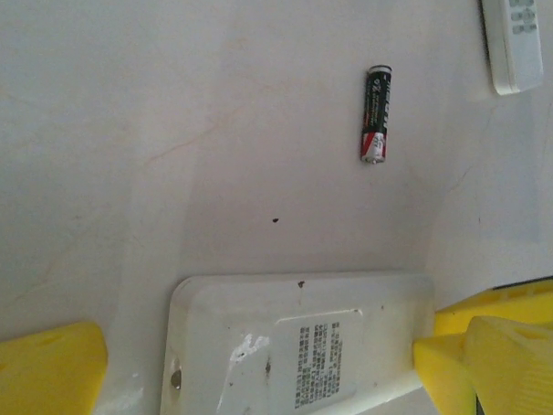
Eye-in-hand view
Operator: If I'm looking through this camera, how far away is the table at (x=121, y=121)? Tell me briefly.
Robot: I'd estimate 0.099 m.
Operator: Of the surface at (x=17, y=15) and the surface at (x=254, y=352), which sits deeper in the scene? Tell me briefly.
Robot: The surface at (x=254, y=352) is the more distant one.
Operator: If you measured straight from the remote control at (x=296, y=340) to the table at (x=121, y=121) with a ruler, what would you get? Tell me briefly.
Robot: Just about 0.084 m.
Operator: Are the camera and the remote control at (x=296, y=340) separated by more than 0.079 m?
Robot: Yes
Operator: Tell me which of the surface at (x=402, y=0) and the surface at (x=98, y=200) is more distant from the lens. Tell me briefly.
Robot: Looks like the surface at (x=402, y=0).
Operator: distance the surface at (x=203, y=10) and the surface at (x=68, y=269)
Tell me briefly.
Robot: Somewhere around 0.087 m.
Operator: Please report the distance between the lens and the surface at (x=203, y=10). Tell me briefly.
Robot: Depth: 0.113 m.
